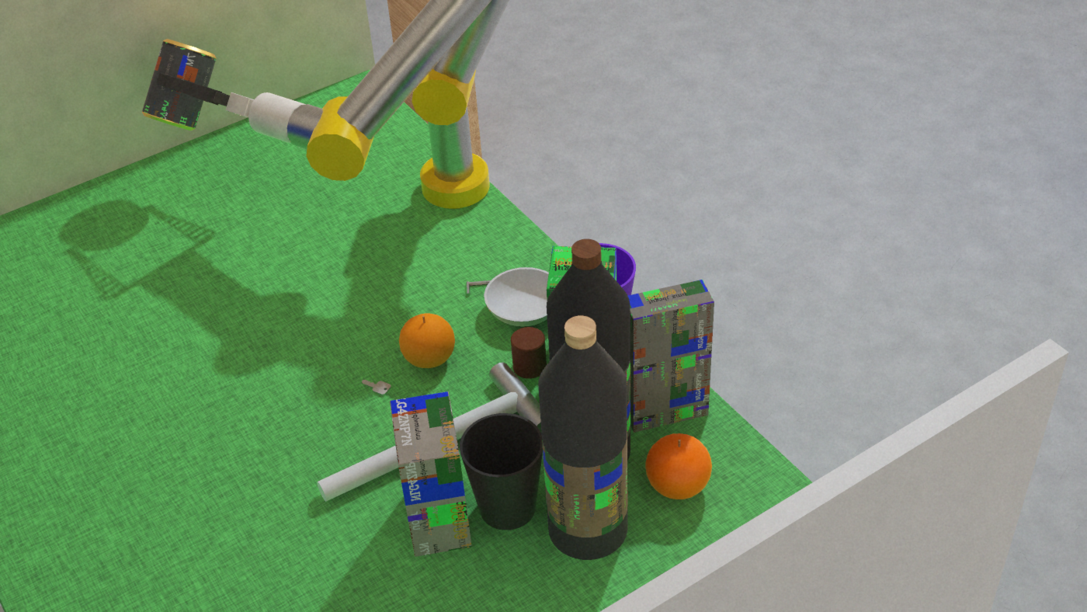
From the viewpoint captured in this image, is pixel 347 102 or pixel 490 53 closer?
pixel 347 102

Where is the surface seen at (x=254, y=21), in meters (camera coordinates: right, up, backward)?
(-0.426, 0.419, -2.055)

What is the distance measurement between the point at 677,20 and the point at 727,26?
0.134 meters

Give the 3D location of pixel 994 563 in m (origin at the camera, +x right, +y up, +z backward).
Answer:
(0.431, -0.246, -1.333)

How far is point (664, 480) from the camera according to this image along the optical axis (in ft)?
5.021

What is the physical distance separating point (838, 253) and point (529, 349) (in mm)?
1506

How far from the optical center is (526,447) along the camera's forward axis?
1543 millimetres

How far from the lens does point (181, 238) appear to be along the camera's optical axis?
6.368ft

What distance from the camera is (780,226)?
3101mm

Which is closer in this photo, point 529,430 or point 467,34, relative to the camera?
point 529,430

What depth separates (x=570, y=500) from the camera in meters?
1.449

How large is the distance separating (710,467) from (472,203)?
598 millimetres

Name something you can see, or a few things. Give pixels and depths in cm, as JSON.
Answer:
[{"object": "hammer", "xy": [387, 458], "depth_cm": 160.1}, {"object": "key", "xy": [378, 387], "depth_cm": 171.2}]

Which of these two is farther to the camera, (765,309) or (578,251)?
(765,309)

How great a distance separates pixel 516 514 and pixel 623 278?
0.368 metres

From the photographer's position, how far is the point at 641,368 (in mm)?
1572

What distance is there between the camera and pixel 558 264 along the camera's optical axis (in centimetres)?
158.2

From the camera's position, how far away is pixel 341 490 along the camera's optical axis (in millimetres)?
1581
